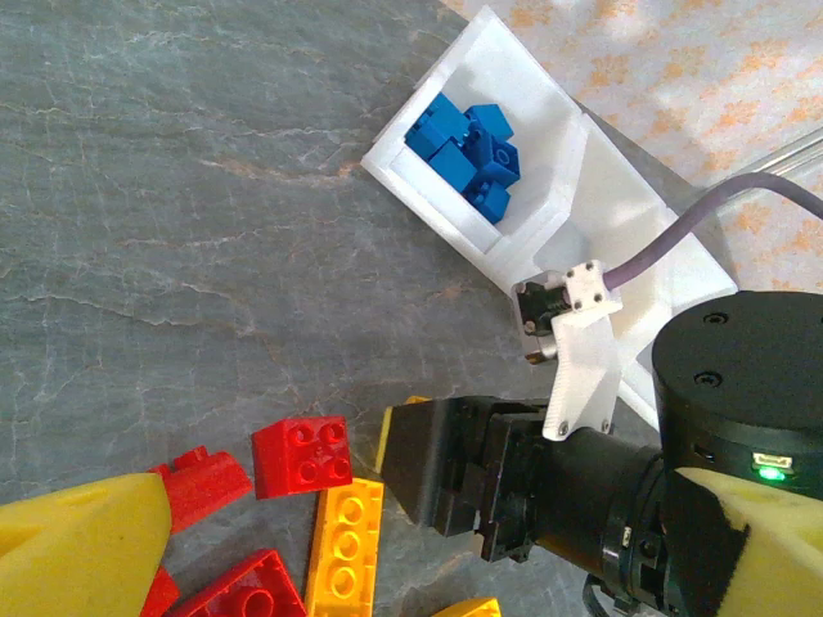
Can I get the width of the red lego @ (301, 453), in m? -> Looks like 0.031 m.
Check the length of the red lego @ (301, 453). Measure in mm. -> Looks like 47 mm.
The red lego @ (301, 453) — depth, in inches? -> Its depth is about 8.7 in.
